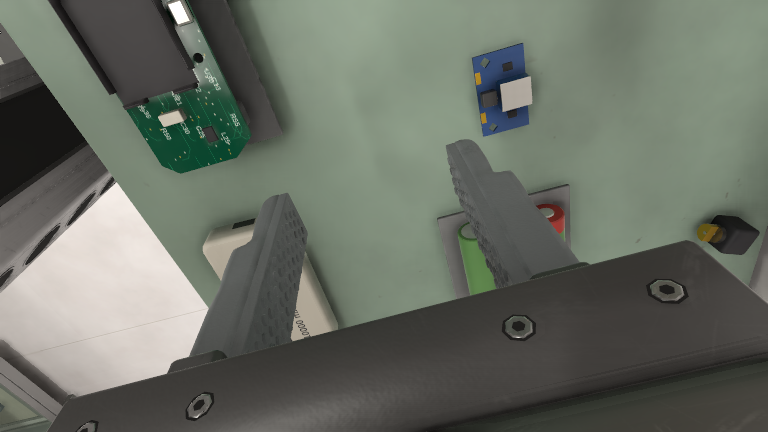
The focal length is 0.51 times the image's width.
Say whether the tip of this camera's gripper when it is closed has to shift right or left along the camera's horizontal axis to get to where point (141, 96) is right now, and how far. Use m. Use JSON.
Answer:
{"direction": "left", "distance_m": 0.100}

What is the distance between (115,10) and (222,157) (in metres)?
0.068

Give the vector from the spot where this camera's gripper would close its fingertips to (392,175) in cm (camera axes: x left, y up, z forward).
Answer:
(-0.9, 1.5, 8.7)

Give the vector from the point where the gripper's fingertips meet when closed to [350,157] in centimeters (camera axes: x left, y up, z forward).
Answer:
(1.5, 2.4, 7.9)

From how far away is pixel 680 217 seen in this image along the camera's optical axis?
271mm

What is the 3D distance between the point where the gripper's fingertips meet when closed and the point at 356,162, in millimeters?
85

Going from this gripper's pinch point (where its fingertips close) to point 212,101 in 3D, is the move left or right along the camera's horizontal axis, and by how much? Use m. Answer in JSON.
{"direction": "left", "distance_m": 0.071}

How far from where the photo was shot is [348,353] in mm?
63

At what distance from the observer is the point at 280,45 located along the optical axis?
0.647ft

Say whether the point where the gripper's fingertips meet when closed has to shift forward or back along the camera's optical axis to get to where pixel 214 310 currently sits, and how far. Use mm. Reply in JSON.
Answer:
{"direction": "back", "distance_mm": 50}

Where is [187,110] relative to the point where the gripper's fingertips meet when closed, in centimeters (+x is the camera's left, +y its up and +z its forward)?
(8.2, 3.7, 2.5)

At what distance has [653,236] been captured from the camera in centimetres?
27.9

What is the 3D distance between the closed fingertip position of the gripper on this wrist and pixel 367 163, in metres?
0.085

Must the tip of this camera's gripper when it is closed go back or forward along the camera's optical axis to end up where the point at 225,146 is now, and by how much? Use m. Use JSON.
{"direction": "forward", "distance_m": 0.035}

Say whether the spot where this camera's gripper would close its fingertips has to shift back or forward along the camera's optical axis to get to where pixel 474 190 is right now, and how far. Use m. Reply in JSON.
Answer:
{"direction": "back", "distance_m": 0.038}

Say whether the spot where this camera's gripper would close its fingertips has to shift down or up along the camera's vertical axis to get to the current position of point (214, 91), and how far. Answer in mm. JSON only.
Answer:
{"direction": "up", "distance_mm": 44}

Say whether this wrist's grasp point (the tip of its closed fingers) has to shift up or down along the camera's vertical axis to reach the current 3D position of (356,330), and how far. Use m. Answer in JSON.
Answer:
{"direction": "down", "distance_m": 0.028}

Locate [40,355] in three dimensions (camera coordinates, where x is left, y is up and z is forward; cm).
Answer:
(129.2, -52.5, 151.6)

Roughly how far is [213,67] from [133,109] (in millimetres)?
42

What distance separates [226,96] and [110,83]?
46 mm
